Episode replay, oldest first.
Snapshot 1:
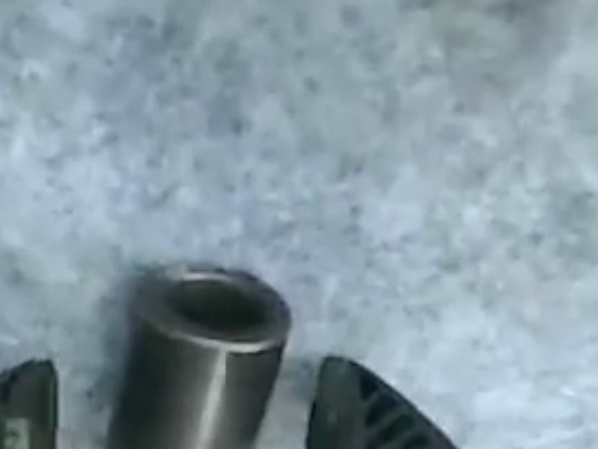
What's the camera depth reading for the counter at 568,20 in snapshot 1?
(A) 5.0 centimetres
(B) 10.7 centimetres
B
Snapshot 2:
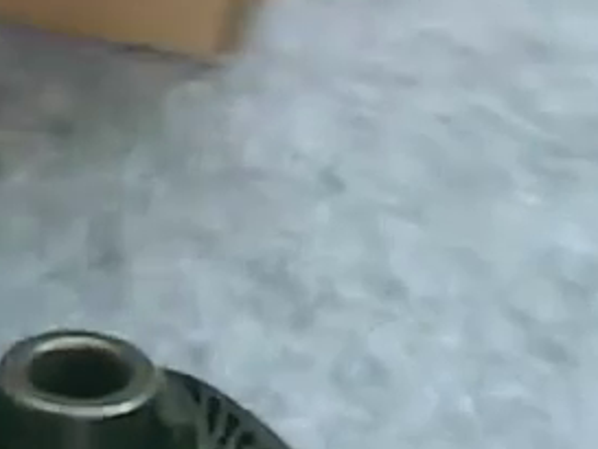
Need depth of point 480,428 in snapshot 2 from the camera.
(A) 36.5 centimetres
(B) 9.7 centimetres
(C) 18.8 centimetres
C
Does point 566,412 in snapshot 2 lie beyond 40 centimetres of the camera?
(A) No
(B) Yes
A
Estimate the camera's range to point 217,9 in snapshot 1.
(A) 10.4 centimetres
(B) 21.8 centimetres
A
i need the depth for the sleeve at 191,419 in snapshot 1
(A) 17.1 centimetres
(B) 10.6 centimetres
B
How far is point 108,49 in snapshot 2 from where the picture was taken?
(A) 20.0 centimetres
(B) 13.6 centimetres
A
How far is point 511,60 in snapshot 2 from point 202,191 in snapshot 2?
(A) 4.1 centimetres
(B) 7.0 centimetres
B
